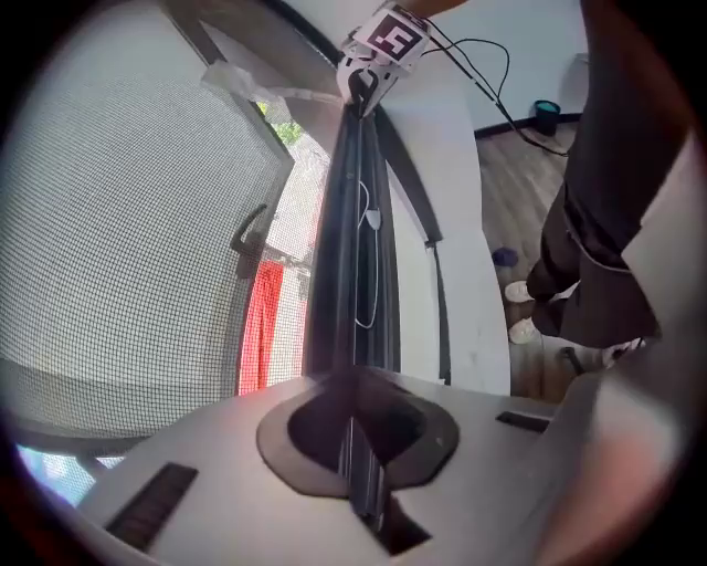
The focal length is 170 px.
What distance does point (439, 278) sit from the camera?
92.8 cm

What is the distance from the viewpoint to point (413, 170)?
1.910 ft

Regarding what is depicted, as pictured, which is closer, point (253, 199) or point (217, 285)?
point (217, 285)

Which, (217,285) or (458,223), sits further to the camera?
(458,223)

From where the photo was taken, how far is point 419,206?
753 millimetres

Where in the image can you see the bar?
(348, 243)

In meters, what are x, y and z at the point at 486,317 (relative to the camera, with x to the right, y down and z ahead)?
(0.697, 0.183, 0.731)

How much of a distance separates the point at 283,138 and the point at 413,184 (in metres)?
0.541

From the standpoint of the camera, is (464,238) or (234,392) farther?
(464,238)

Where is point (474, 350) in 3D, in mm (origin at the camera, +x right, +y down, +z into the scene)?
(621, 351, 715)

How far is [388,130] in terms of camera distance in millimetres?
442

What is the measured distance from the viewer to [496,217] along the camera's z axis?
33.98 inches

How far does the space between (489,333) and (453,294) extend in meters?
0.287

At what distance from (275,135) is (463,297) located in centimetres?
110.7

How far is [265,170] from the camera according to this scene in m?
0.423

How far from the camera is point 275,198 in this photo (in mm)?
436

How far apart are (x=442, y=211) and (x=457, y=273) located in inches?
14.37

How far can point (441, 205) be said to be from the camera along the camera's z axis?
0.732m
